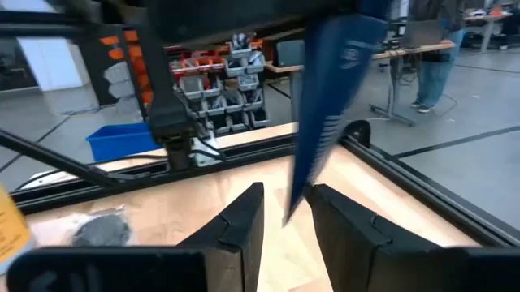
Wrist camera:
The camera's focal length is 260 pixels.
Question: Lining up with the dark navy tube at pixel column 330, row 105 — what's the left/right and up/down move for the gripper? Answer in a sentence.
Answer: Move the gripper 0.5 in right and 1.5 in up.

